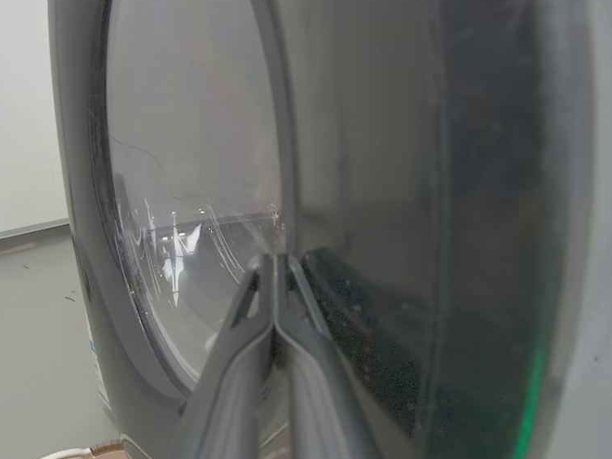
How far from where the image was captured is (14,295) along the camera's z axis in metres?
0.816

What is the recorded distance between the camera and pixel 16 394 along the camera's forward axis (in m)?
0.586

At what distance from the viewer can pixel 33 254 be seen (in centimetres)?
98.4

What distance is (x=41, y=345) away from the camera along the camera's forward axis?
0.697m

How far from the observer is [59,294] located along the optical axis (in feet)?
2.774
